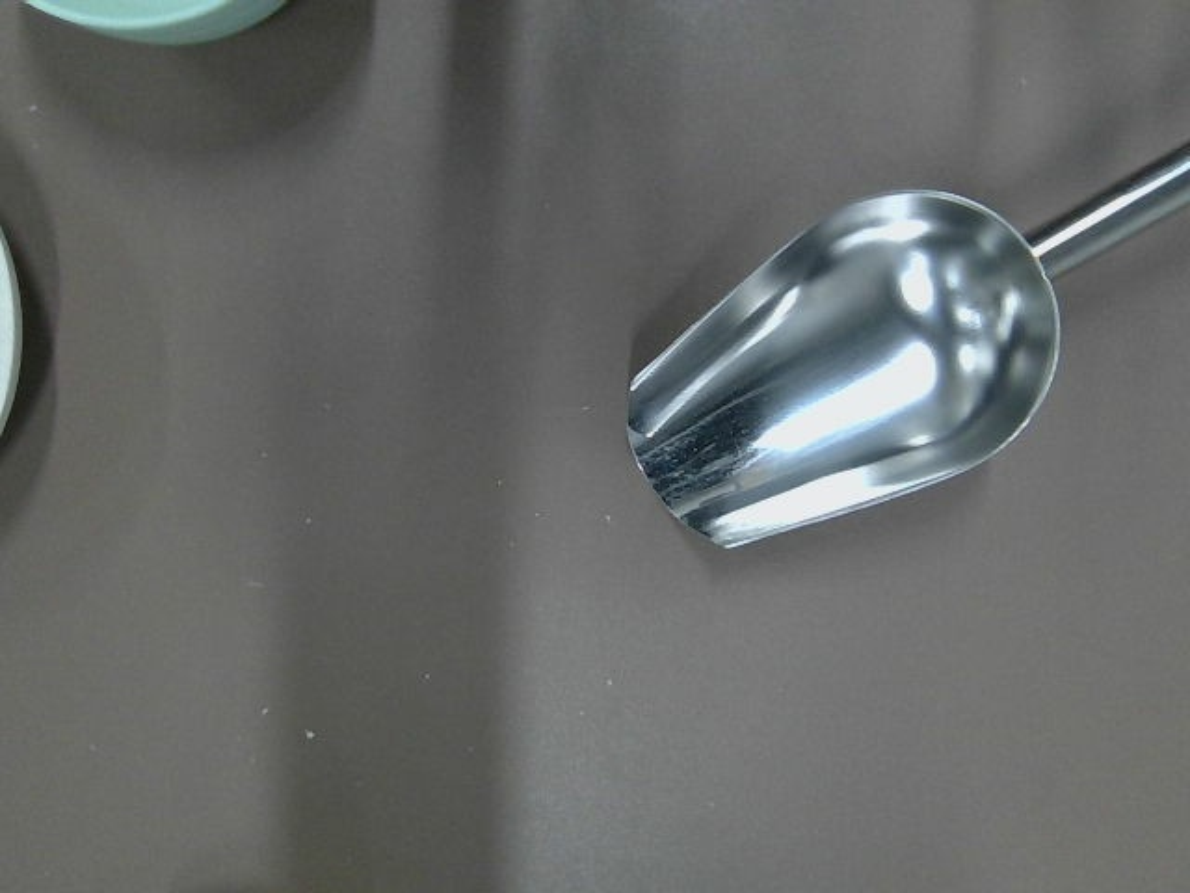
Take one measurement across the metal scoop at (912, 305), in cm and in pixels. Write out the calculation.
True size ~ 9.5 cm
Edges: (875, 197), (970, 468)
Apparent size = sqrt((970 - 875)**2 + (468 - 197)**2) = 287 px
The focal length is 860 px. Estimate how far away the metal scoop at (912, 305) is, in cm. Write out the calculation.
Depth = focal length * true size / apparent size = 860 * 9.5 / 287 = 28.5 cm
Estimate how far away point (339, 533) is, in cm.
32.7
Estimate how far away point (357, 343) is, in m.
0.325
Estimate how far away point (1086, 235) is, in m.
0.275
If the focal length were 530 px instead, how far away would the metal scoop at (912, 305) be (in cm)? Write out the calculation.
Depth = focal length * true size / apparent size = 530 * 9.5 / 287 = 17.5 cm
